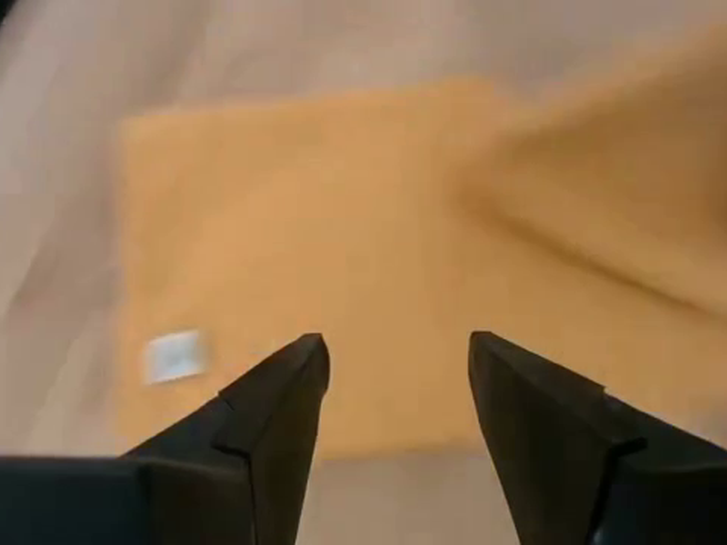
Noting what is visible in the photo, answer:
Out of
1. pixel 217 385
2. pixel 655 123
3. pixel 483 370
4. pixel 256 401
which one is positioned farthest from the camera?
pixel 655 123

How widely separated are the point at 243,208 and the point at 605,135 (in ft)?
0.818

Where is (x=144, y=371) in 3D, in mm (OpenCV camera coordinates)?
(-130, 59, 286)

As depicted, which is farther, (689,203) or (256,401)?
(689,203)

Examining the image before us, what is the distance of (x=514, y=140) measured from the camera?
337mm

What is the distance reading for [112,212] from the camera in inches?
12.62

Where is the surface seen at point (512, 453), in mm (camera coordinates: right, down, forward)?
(26, 32, 86)

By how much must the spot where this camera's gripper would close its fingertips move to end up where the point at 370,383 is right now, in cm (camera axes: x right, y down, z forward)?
(-0.3, 4.4, 17.5)

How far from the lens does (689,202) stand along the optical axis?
1.057 feet

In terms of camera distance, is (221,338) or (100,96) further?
(100,96)

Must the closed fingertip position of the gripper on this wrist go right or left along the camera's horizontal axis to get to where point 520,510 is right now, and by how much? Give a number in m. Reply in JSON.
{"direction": "right", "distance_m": 0.020}

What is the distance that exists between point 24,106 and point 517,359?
0.401 metres

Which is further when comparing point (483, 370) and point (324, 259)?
point (324, 259)

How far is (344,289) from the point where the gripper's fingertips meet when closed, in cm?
19.5

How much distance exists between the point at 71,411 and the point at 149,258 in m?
0.101

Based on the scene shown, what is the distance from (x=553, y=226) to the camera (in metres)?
0.316

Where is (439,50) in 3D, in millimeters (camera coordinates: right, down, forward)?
(56, -163, 362)

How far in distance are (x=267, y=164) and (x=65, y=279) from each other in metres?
0.149

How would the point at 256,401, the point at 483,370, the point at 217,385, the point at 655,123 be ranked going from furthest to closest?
the point at 655,123
the point at 217,385
the point at 483,370
the point at 256,401

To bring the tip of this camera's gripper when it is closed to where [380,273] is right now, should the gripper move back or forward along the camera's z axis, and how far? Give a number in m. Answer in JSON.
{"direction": "forward", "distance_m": 0.197}

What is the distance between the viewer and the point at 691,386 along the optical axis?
11.19 inches

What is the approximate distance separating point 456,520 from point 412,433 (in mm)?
49

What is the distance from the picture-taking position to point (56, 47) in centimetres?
36.5

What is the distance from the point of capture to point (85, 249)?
312 millimetres

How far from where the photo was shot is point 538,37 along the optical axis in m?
0.365

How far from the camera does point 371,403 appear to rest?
0.281 m

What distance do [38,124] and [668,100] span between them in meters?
0.442
